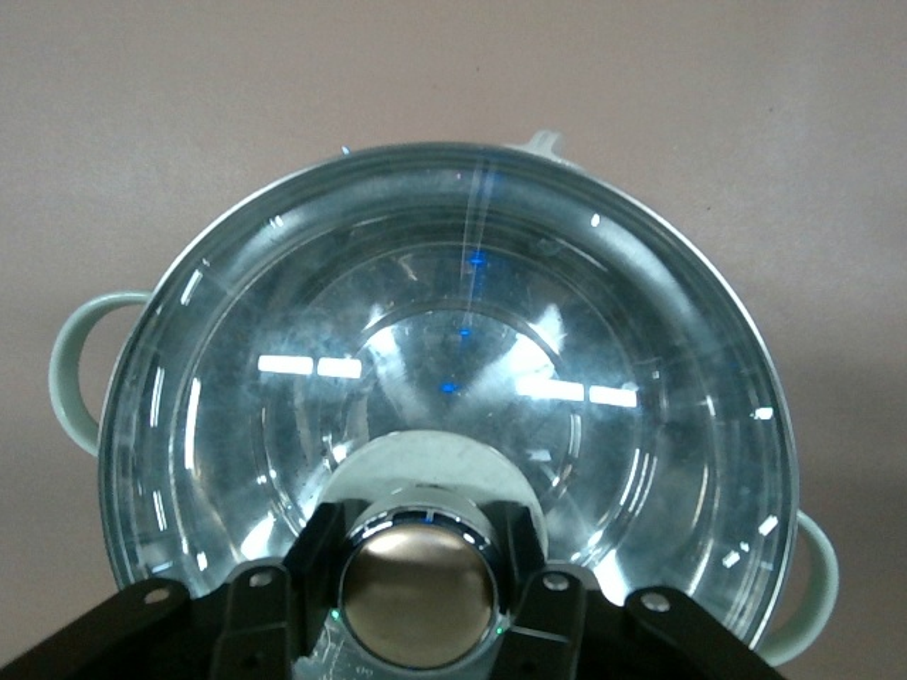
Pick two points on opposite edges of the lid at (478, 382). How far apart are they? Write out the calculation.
Real size ≈ 22.2 cm
Endpoints: (124, 351), (783, 409)
Size in the image = √((783 - 124)² + (409 - 351)²) = 662 px
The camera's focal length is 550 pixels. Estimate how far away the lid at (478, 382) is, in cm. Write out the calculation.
Depth = focal length · real size / size in the image = 550 · 22.2 / 662 = 18.4 cm
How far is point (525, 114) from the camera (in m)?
0.303
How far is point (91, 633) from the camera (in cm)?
9.6
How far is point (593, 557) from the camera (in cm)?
20.4
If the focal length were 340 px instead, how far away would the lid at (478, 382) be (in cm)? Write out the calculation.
Depth = focal length · real size / size in the image = 340 · 22.2 / 662 = 11.4 cm
